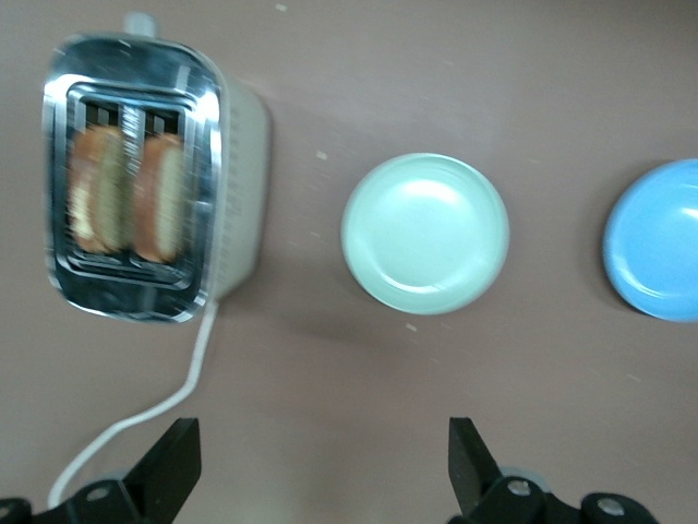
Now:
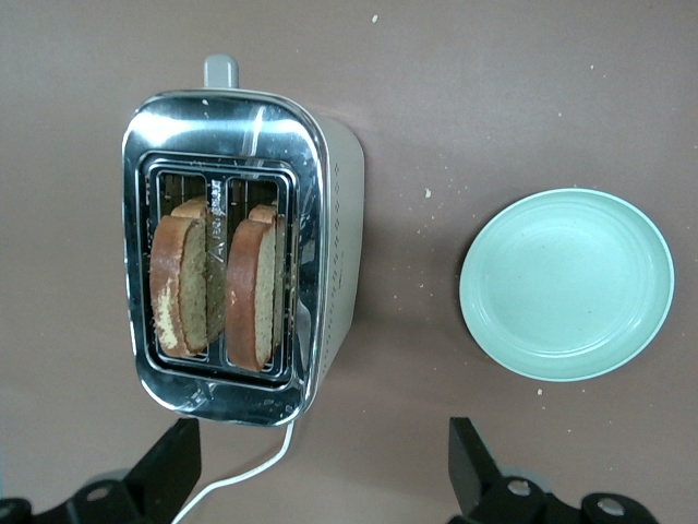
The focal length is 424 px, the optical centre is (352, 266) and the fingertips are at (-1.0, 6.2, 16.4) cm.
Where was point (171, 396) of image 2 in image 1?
[84, 296]
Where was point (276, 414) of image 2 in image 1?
[176, 310]
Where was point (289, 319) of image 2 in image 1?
[189, 227]
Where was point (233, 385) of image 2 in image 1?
[139, 285]
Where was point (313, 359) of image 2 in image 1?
[209, 262]
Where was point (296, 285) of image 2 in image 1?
[196, 199]
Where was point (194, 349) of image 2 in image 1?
[106, 245]
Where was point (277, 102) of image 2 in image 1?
[186, 50]
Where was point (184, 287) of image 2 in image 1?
[99, 187]
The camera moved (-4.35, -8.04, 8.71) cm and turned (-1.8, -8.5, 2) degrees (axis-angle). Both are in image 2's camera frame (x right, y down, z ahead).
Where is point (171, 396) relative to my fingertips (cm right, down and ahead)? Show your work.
In image 1: (84, 296)
Lens distortion: small
Without the rotation = (84, 296) rotated by (1.8, 8.5, -2) degrees = (166, 288)
Disparity in y = 288 - 396 = -108 px
Pixels from centre = 288 - 266 = 22 px
Depth = (focal length × move down - pixels from centre × move ahead) / disparity = (424 × (-8.04) - 22 × 8.71) / (-108) = (-3408.96 - 191.62) / (-108) = -3600.58 / (-108) = 33.3 cm
Right of the camera = (x - centre x) × depth / focal length = (171 - 352) × 33.3 / 424 = -14.2 cm
Down from the camera = (y - centre y) × depth / focal length = (396 - 266) × 33.3 / 424 = 10.2 cm
Offset = (right, down, depth) - fingertips = (-14.2, 10.2, 33.3) - (-1.0, 6.2, 16.4) = (-13.2, 4.0, 16.9) cm
Is that point where the fingertips would close? no
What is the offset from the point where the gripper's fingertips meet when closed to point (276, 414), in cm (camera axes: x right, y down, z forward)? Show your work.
In image 1: (176, 310)
Lens distortion: small
Without the rotation = (176, 310) rotated by (1.8, 8.5, -2) degrees = (248, 300)
Disparity in y = 300 - 414 = -114 px
Pixels from centre = 300 - 266 = 34 px
Depth = (focal length × move down - pixels from centre × move ahead) / disparity = (424 × (-8.04) - 34 × 8.71) / (-114) = (-3408.96 - 296.14) / (-114) = -3705.1 / (-114) = 32.5 cm
Right of the camera = (x - centre x) × depth / focal length = (276 - 352) × 32.5 / 424 = -5.8 cm
Down from the camera = (y - centre y) × depth / focal length = (414 - 266) × 32.5 / 424 = 11.3 cm
Offset = (right, down, depth) - fingertips = (-5.8, 11.3, 32.5) - (-1.0, 6.2, 16.4) = (-4.8, 5.1, 16.1) cm
Is that point where the fingertips would close? no
